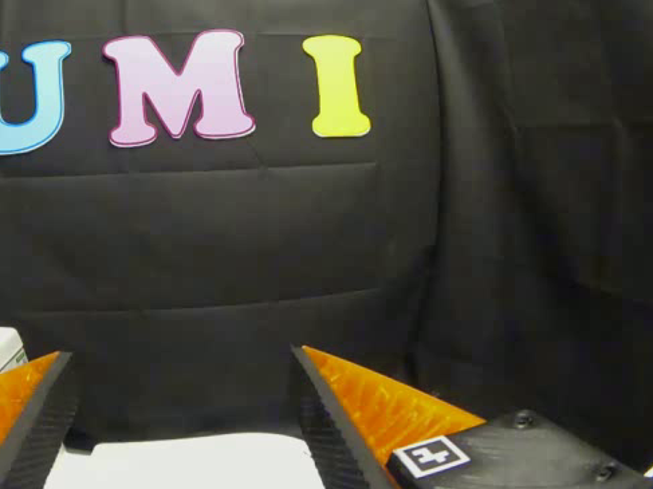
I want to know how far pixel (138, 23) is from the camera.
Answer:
About 87.0 cm.
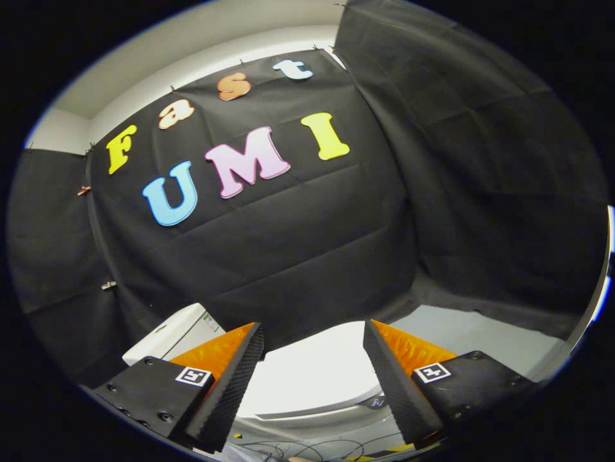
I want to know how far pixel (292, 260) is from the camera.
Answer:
About 89.3 cm.
